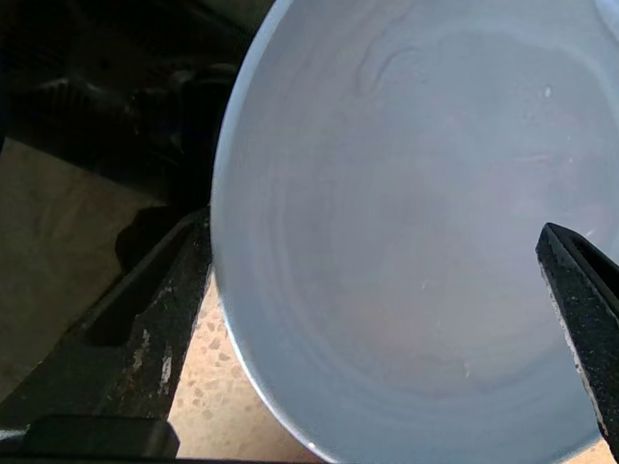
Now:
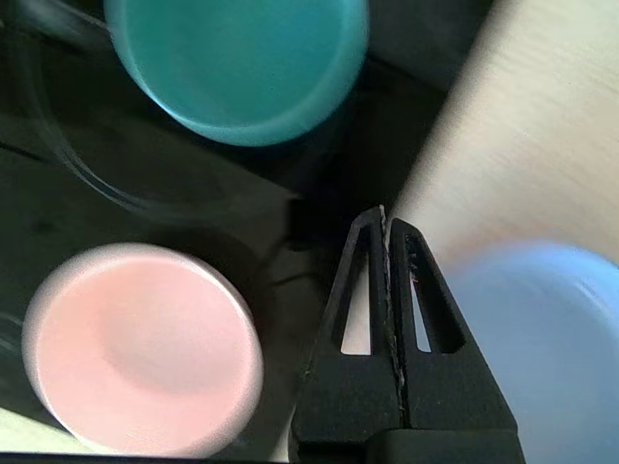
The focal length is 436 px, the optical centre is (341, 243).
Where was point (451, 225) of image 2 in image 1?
[234, 427]
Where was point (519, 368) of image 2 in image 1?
out of view
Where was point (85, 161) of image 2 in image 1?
out of view
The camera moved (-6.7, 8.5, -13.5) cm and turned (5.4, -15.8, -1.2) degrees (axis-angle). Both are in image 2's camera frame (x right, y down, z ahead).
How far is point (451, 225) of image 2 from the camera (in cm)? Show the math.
In image 1: (234, 427)
Lens distortion: small
With the camera's turn undone = (234, 427) rotated by (-5.4, 15.8, 1.2) degrees = (350, 470)
Disparity in y = 470 - 225 = 245 px
Pixels from centre = 470 - 243 = 227 px
Depth = (focal length × move down - pixels from centre × move ahead) / disparity = (436 × 8.5 - 227 × (-13.5)) / 245 = (3706 - (-3064.5)) / 245 = 6770.5 / 245 = 27.6 cm
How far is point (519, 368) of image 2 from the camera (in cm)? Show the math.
In image 1: out of view, so can't triangulate
Depth ≈ 29.3 cm
